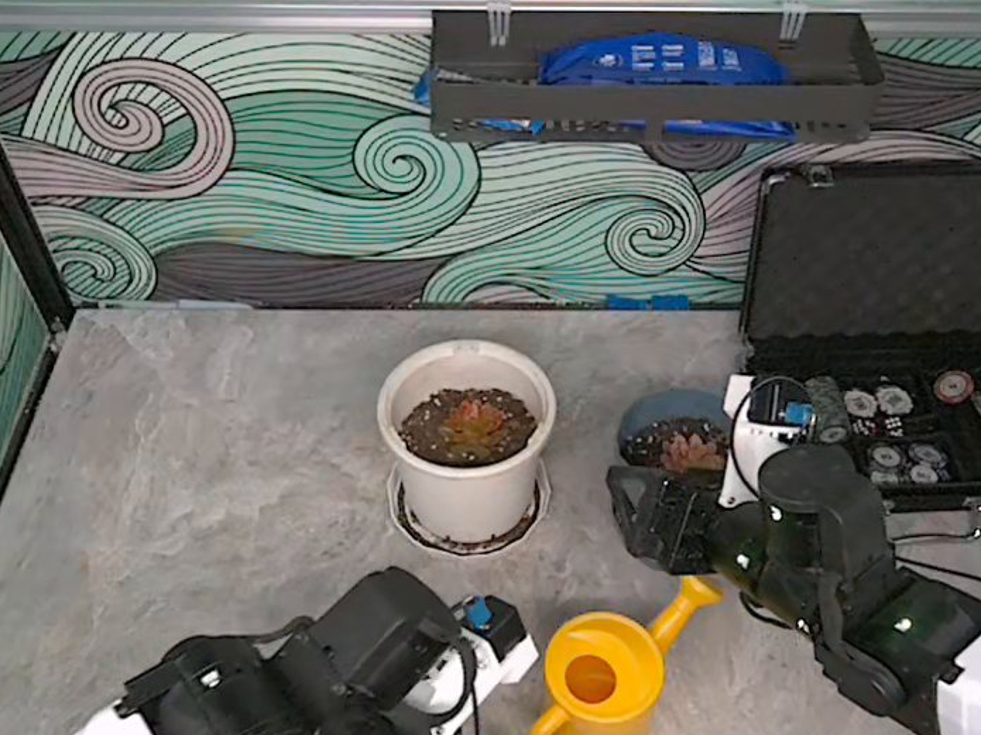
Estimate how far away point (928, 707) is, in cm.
56.8
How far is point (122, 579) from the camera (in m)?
1.001
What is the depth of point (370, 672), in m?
0.546
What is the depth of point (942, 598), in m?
0.600
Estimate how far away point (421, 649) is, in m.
0.555
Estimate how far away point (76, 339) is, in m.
1.204
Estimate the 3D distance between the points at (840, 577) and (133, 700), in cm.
39.2
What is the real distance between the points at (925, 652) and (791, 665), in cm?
38.8
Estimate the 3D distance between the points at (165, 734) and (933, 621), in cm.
41.9
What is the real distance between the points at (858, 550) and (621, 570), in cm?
43.7
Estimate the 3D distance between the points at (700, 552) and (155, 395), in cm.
69.5
